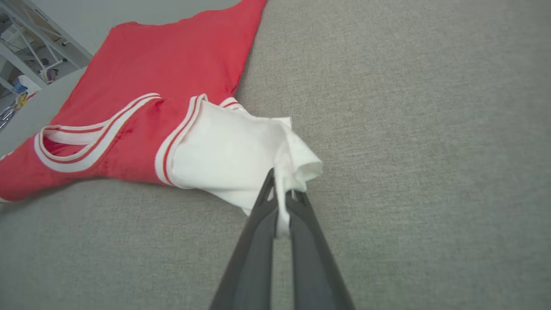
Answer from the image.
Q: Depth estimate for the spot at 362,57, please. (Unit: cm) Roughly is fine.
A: 19 cm
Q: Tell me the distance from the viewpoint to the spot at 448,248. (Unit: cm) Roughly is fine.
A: 11 cm
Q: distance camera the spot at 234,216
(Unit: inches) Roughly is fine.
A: 6 in
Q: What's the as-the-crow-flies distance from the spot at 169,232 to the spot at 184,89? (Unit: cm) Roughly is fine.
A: 14 cm
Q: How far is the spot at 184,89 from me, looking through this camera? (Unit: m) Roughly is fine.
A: 0.22 m
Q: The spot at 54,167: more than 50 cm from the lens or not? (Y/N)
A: N
